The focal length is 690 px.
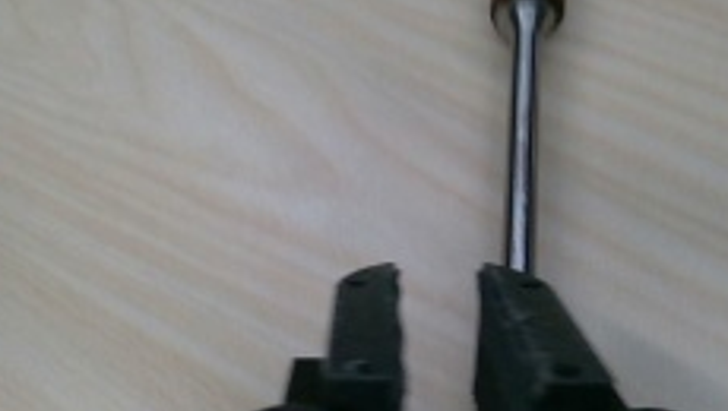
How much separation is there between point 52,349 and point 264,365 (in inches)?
1.90

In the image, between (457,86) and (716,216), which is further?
(457,86)

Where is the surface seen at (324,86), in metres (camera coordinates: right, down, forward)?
(-0.010, -0.029, 0.176)

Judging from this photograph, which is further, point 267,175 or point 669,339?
point 267,175

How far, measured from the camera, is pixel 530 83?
158 mm

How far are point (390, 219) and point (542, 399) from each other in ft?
0.291

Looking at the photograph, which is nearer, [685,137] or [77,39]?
[685,137]

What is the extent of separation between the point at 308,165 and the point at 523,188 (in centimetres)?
5.1

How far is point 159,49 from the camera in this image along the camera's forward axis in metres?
0.187

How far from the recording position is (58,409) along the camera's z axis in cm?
14.3

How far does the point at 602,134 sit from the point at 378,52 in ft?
0.194

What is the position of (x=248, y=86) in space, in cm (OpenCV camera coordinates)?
(-2.9, -3.0, 17.8)

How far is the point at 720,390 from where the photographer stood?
13.1cm

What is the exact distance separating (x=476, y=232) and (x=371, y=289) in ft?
0.207

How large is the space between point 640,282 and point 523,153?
3.7 centimetres

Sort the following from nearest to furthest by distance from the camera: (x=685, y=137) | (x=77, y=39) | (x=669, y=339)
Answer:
(x=669, y=339) → (x=685, y=137) → (x=77, y=39)

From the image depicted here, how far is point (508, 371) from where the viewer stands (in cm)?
8.1

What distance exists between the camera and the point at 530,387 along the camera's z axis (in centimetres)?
7.2

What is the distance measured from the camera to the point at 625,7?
178mm

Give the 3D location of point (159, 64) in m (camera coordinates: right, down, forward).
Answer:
(-0.053, -0.036, 0.184)

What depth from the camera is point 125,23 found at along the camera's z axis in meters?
0.193

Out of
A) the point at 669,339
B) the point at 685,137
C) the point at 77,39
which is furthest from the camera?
the point at 77,39

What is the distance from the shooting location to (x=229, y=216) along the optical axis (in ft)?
0.529
